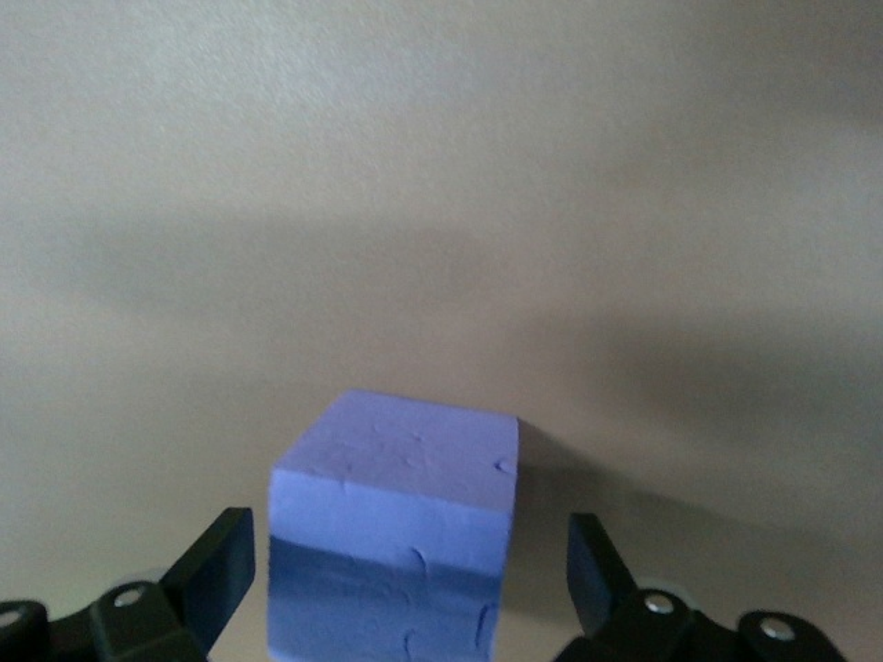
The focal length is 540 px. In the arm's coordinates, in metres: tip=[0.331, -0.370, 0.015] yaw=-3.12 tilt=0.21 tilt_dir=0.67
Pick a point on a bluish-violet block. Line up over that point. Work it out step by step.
Bluish-violet block: at (393, 493)
Going straight down, the gripper lands at: (412, 539)
Offset right in the picture ≈ 0.005 m, ignoring height (the point only appears left of the landing spot because of the viewpoint)
Offset up in the picture ≈ 0.034 m
Picture right, in the arm's axes = (cos(yaw), sin(yaw)) = (cos(-3.12), sin(-3.12)) = (-1.000, -0.022)
Picture up, in the arm's axes = (-sin(yaw), cos(yaw)) = (0.022, -1.000)
Move = offset right · picture right + offset up · picture up = 0.005 · (-1.000, -0.022) + 0.034 · (0.022, -1.000) = (-0.004, -0.034) m
Target = tip + move = (0.331, -0.370) + (-0.004, -0.034) = (0.327, -0.404) m
Length of the move = √((-0.004)² + (-0.034)²) = 0.034 m
Lined up to begin with (within 0.02 m)? 0.034 ≥ 0.02, so no
